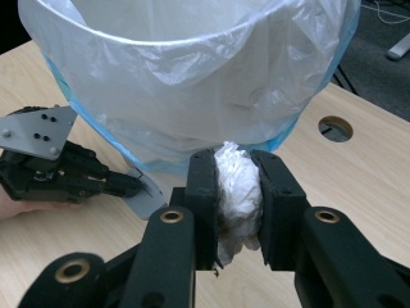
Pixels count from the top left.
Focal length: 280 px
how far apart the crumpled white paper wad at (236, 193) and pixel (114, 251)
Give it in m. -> 0.272 meters
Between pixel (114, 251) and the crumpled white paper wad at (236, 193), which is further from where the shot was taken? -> Pixel (114, 251)
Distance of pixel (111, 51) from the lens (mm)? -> 136 millimeters
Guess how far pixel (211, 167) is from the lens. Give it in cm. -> 9.2 centimeters
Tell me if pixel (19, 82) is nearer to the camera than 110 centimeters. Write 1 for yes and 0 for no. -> 1
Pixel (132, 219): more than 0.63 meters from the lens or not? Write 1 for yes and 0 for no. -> 0
